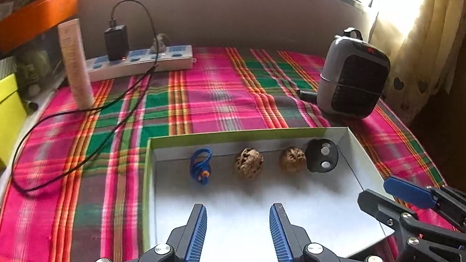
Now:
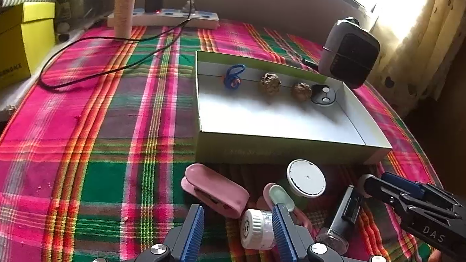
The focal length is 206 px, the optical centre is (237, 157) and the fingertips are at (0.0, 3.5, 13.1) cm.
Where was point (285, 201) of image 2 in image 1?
out of view
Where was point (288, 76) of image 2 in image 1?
[274, 140]
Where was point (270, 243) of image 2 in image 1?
out of view
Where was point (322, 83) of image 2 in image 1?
[321, 136]
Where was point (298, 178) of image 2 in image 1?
out of view
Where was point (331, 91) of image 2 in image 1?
[333, 148]
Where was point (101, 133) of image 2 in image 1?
[72, 260]
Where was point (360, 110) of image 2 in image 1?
[368, 167]
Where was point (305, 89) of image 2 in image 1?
[297, 160]
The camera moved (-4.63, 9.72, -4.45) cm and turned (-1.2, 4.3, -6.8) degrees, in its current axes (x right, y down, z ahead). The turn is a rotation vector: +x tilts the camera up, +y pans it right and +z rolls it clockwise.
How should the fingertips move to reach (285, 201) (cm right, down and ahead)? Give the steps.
Match in image 1: out of view, so can't triangulate
Depth ≈ 14.1 cm
Right of the camera = (x - centre x) * depth / focal length = (285 - 237) * 14.1 / 206 = 3.3 cm
Down from the camera = (y - centre y) * depth / focal length = (201 - 157) * 14.1 / 206 = 3.0 cm
Offset = (right, down, depth) - fingertips = (3.3, 3.0, 14.1) - (0.0, 3.5, 13.1) = (3.3, -0.5, 1.0) cm
Between the fingers? maybe
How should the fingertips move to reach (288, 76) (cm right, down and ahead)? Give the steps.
Match in image 1: (274, 140)
Lens distortion: too large to triangulate
Depth ≈ 27.5 cm
Right of the camera ≈ 7.3 cm
Down from the camera ≈ -11.7 cm
Offset = (right, down, depth) - fingertips = (7.3, -11.7, 27.5) - (0.0, 3.5, 13.1) = (7.3, -15.2, 14.4) cm
Between the fingers? no
